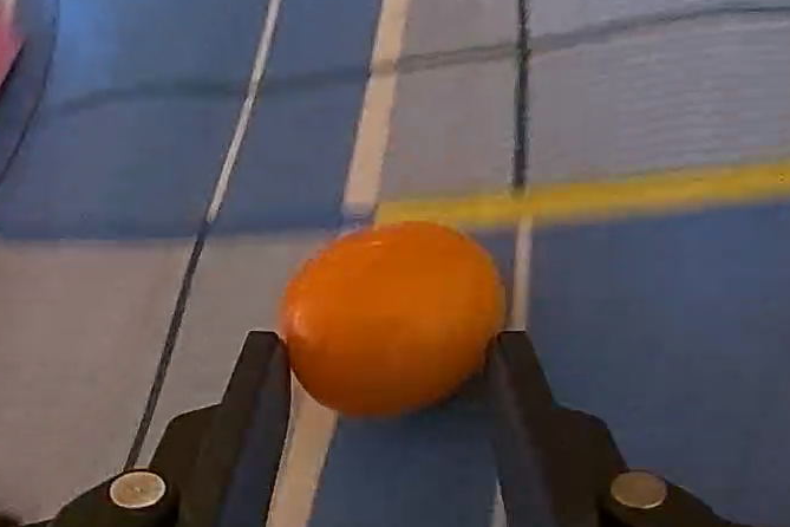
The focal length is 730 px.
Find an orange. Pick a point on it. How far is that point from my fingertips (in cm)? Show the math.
Where the fingertips would meet: at (390, 356), depth ≈ 12.9 cm
Orange: at (397, 311), depth ≈ 11.5 cm
Ahead = object depth − fingertip depth = 11.5 − 12.9 = -1.4 cm
Right of the fingertips ≈ 0.1 cm
Down from the fingertips ≈ -1.2 cm
Straight-line distance = √(ahead² + right² + down²) = √((-1.4)² + 0.1² + (-1.2)²) = 1.8 cm
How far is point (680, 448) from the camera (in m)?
0.108
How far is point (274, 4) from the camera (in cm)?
22.2
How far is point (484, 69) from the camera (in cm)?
17.8
